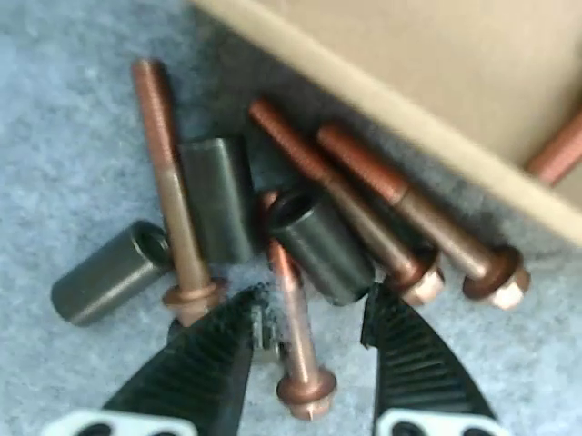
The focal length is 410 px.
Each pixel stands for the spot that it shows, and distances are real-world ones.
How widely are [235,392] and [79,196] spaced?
0.076 m

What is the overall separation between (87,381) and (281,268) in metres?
0.086

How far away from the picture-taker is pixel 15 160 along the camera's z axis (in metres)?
0.120

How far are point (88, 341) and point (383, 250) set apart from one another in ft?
0.341

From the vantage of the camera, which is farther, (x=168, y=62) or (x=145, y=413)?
(x=168, y=62)

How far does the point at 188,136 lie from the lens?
0.117m

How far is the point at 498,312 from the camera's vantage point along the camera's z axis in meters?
0.135

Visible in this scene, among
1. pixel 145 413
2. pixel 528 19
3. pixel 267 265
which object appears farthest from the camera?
pixel 267 265

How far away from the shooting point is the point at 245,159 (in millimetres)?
110

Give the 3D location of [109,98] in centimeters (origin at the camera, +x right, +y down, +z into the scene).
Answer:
(-5.3, -3.3, 11.4)

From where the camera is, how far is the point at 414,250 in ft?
0.407

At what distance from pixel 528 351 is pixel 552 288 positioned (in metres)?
0.024

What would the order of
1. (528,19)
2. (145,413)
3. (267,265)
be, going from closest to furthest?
(145,413) < (528,19) < (267,265)

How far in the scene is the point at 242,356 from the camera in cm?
10.2

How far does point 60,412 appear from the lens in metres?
0.150

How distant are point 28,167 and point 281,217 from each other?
0.077m

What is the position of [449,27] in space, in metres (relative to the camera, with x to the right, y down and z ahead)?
(0.038, -0.049, 0.107)

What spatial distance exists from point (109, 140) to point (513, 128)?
11.5cm

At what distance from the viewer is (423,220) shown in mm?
114

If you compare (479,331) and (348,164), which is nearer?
(348,164)

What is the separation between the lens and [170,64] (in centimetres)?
11.1

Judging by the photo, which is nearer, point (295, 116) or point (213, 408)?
point (213, 408)

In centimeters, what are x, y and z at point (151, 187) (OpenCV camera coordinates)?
(-4.5, -0.9, 12.2)
